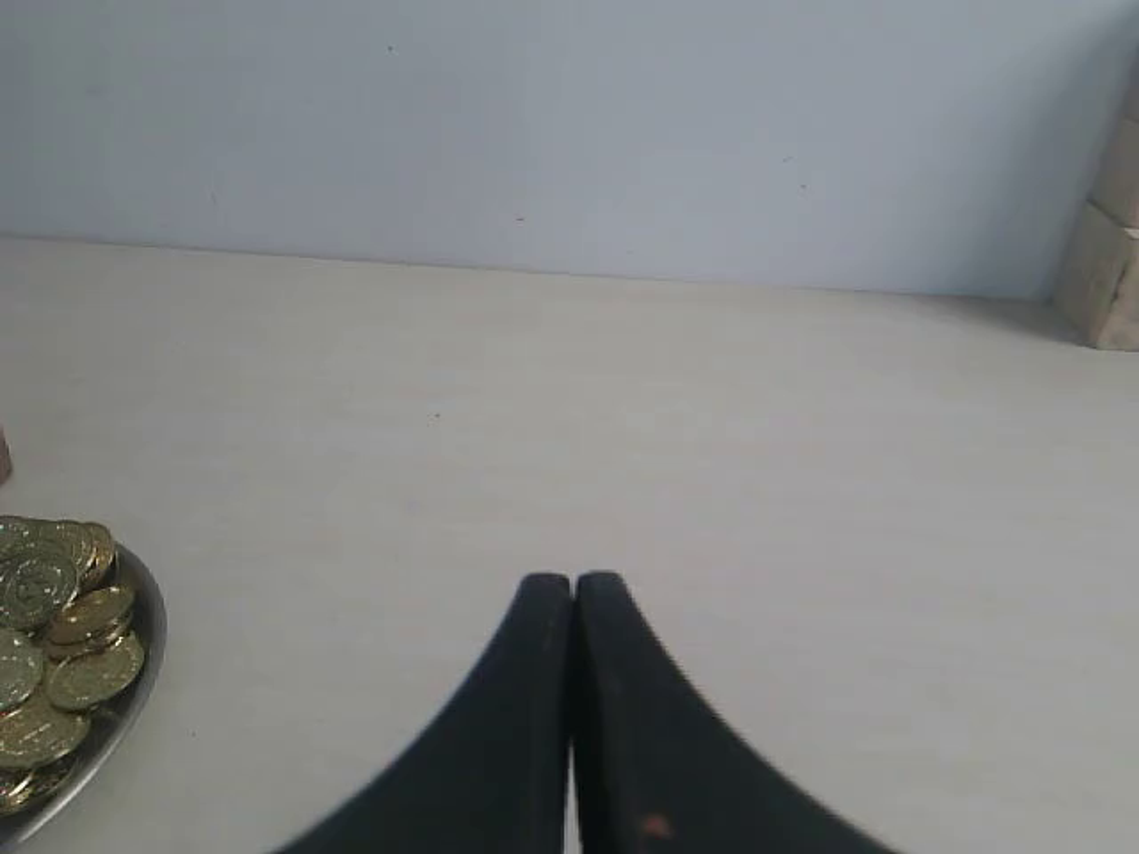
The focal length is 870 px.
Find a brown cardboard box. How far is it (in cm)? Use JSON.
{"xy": [1097, 292], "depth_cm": 59.9}
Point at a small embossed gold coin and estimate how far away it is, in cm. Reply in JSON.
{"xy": [84, 680], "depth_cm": 33.1}
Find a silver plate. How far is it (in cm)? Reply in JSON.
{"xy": [113, 721], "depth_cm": 31.9}
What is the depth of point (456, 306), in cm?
63.5
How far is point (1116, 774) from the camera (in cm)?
32.1
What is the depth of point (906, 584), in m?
0.402
